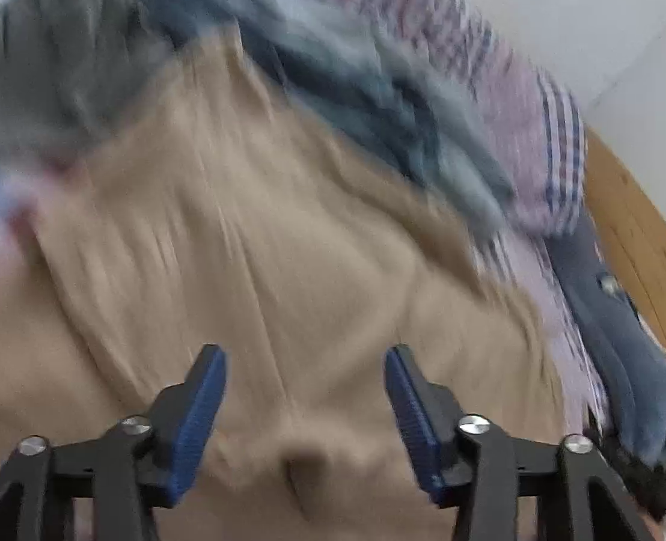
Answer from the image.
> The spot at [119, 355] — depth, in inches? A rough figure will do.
6in
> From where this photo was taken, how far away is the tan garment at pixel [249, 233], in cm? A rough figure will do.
23cm
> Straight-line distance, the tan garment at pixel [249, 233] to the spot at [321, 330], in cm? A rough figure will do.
7cm
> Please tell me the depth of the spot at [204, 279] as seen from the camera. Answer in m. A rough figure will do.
0.19m
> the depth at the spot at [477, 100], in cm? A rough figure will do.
88cm
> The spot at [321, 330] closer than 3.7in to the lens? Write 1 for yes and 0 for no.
0
